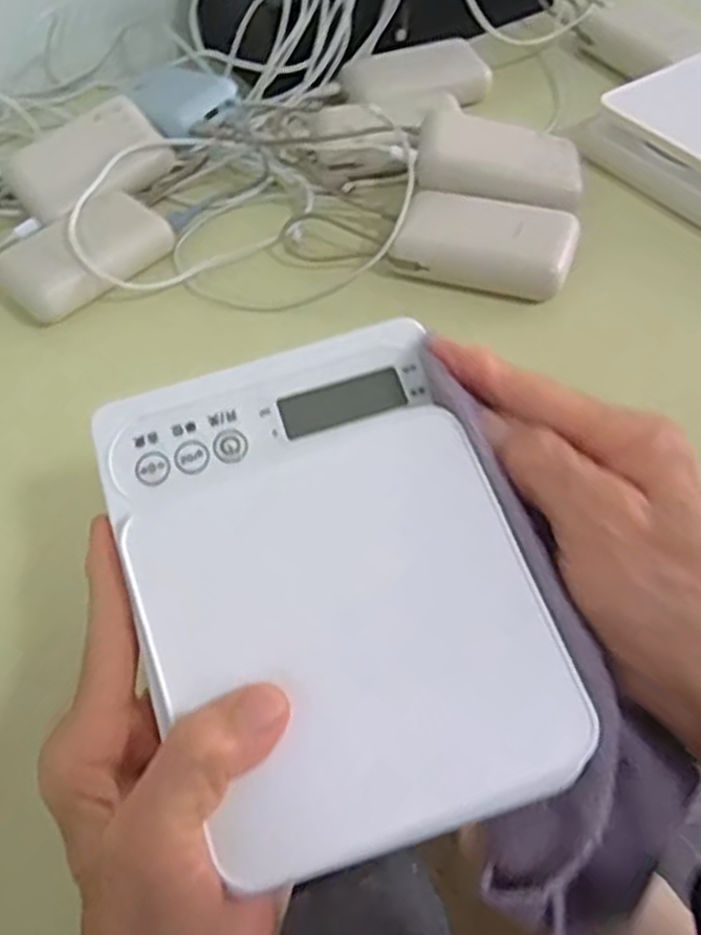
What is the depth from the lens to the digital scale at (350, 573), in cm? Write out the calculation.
Opposite edges: (256, 359), (422, 841)
Physical size parallel to the image plane ≈ 17.4 cm
Apparent size = sqrt((422 - 256)^2 + (841 - 359)^2) = 510 px
Focal length ≈ 780 px
Distance = focal length * physical size / apparent size = 780 * 17.4 / 510 = 26.6 cm
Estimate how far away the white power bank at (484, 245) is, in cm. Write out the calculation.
Opposite edges: (401, 227), (572, 262)
Physical size parallel to the image plane ≈ 10.0 cm
Apparent size = sqrt((572 - 401)^2 + (262 - 227)^2) = 175 px
Distance = focal length * physical size / apparent size = 780 * 10.0 / 175 = 44.6 cm
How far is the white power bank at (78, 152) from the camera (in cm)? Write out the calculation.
Opposite edges: (19, 201), (154, 127)
Physical size parallel to the image plane ≈ 10.3 cm
Apparent size = sqrt((154 - 19)^2 + (201 - 127)^2) = 154 px
Distance = focal length * physical size / apparent size = 780 * 10.3 / 154 = 52.2 cm
